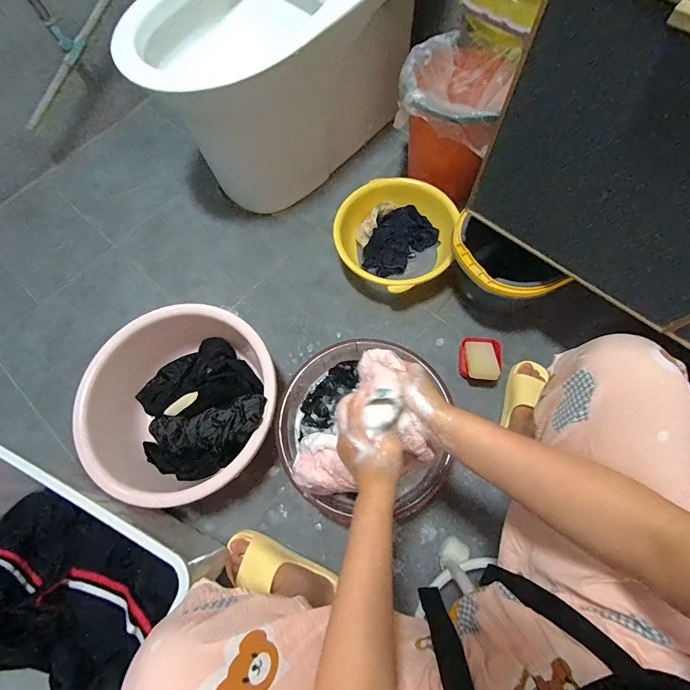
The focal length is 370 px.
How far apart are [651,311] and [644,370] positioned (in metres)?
0.304

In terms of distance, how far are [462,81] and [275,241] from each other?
23.01 inches

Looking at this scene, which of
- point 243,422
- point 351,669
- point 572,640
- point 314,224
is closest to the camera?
point 351,669

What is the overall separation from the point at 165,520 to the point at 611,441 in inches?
29.05

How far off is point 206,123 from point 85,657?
106.7 cm

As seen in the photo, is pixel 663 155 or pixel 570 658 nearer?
pixel 570 658

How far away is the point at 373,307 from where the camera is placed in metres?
0.906

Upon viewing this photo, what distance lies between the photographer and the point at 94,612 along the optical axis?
0.632 meters

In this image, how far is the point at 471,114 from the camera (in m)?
0.726

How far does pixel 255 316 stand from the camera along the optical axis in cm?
93.4

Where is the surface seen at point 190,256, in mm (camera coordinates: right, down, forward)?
(-428, -244, 1012)

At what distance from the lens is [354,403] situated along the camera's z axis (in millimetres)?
423

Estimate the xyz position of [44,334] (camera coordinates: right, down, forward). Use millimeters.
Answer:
(-764, -27, 930)

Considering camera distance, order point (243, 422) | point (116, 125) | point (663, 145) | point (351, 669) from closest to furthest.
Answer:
1. point (351, 669)
2. point (663, 145)
3. point (243, 422)
4. point (116, 125)

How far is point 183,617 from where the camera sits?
35.5 cm

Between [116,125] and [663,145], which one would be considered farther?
[116,125]

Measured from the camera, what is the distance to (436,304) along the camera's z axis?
0.908 m

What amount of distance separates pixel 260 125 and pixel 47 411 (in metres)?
0.845

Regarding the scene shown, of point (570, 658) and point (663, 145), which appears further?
point (663, 145)

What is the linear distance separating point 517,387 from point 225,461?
0.612 m

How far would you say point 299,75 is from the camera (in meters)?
0.857

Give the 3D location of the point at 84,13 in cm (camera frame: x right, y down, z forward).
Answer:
(-67.2, -85.6, 94.5)

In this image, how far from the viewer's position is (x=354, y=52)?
2.836ft
